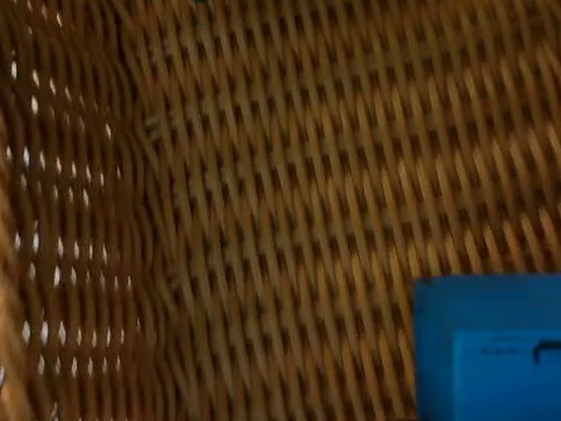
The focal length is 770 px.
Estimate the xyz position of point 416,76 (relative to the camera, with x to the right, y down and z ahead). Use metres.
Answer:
(0.042, -0.041, 0.239)

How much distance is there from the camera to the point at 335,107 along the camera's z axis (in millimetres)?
241

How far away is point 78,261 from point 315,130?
0.082m

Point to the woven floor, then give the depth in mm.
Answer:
(319, 196), 233 mm

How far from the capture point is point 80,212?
0.214 metres

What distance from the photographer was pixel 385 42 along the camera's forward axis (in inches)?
9.60

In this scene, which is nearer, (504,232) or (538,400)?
(538,400)

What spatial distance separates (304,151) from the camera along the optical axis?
0.238 m

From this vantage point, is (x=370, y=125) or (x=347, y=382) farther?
(x=370, y=125)

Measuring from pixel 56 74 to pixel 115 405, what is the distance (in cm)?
9.5

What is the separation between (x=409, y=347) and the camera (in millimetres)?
214

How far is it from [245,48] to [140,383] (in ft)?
0.364

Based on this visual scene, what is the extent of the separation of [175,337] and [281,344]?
3.2 centimetres

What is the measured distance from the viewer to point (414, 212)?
22.6cm

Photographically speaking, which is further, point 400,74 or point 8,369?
point 400,74

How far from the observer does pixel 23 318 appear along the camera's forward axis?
18.2 centimetres

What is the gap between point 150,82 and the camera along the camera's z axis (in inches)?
9.97

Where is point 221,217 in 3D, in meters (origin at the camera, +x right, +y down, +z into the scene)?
(-0.018, 0.002, 0.237)
